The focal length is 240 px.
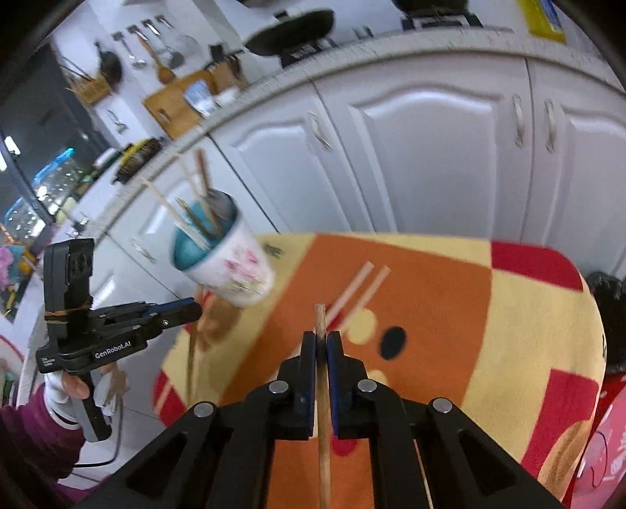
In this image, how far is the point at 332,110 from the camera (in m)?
0.449

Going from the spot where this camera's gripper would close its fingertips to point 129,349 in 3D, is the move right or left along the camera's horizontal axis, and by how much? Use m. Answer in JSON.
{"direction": "left", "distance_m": 0.143}

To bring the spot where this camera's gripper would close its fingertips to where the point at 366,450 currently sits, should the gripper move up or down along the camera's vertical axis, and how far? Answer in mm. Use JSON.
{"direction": "down", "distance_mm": 120}

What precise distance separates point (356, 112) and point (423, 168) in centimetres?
19.7

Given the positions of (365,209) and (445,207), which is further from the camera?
(365,209)

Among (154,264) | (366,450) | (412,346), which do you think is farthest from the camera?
(154,264)

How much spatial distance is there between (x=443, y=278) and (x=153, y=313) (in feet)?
0.980

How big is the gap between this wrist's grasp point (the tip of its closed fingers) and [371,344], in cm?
12.9

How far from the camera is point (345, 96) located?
15.94 inches

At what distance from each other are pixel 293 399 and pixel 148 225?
0.738 m

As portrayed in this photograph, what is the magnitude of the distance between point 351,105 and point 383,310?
17.26 inches

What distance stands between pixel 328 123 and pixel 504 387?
1.928ft

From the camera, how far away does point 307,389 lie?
79mm

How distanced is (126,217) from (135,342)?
59.8 cm

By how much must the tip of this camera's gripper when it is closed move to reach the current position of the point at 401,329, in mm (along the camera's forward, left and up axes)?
(106, -88, -17)

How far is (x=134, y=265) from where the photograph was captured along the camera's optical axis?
571 mm

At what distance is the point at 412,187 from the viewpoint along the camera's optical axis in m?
0.533

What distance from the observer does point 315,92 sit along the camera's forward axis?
42.4 centimetres

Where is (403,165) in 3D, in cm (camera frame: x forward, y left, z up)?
(49.4, -20.5, 26.3)

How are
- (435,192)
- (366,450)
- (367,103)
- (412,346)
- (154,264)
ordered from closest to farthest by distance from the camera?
(366,450) < (412,346) < (367,103) < (435,192) < (154,264)

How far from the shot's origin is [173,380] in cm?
32.6

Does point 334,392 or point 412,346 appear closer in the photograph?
point 334,392

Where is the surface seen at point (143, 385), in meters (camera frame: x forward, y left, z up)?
(0.609, 0.591, -0.370)

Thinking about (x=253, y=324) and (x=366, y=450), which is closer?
(x=366, y=450)

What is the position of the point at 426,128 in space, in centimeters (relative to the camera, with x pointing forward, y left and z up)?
(38.5, -22.6, 30.4)

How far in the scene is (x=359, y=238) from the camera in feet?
1.115

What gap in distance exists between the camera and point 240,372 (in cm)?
28.6
